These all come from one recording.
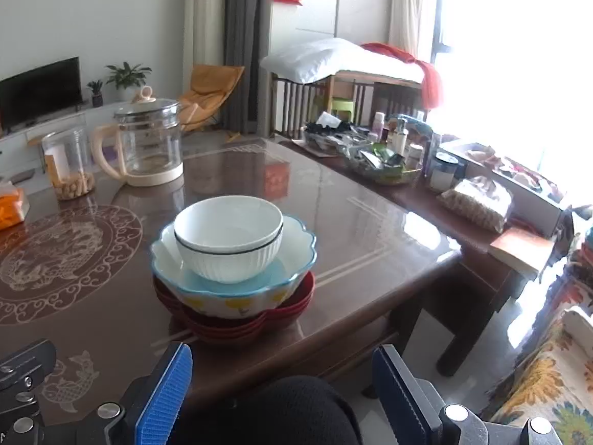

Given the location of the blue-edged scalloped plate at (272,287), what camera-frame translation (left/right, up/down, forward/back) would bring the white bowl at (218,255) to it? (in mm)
48 right; 28 down; 4 back

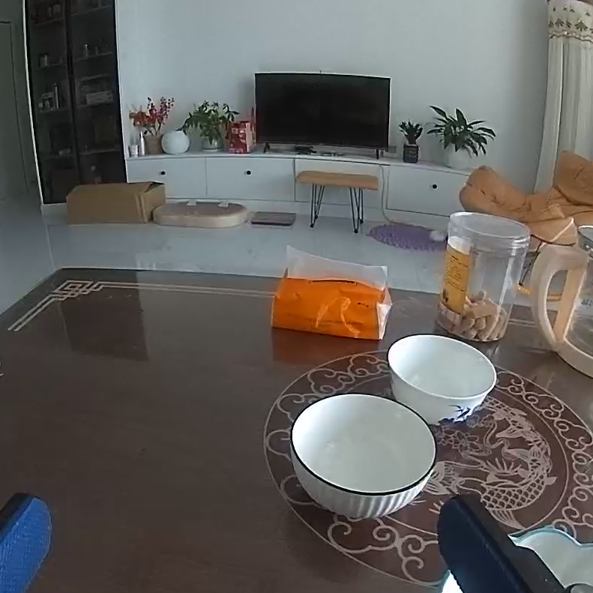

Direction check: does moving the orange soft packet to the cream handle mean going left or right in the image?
right

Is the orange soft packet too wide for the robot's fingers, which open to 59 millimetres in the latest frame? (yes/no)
yes

